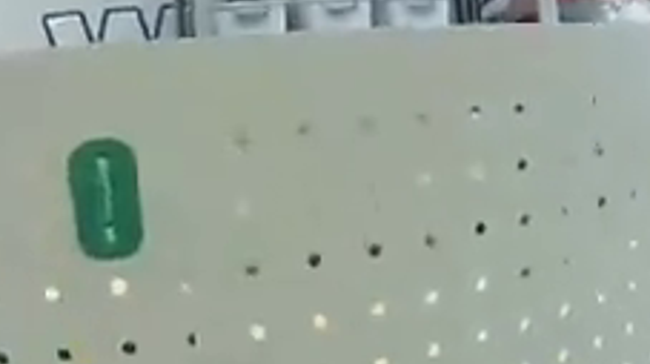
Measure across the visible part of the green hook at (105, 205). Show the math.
Actual size: about 4.5 cm
Endpoints: (98, 138), (111, 258)
Apparent size = sqrt((111 - 98)^2 + (258 - 138)^2) = 121 px
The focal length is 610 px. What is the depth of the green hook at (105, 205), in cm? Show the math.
Depth = focal length * actual size / apparent size = 610 * 4.5 / 121 = 22.7 cm
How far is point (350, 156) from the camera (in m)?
0.24
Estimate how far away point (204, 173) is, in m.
0.23
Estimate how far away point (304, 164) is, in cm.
23.5
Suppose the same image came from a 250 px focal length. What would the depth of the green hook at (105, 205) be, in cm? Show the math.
Depth = focal length * actual size / apparent size = 250 * 4.5 / 121 = 9.3 cm
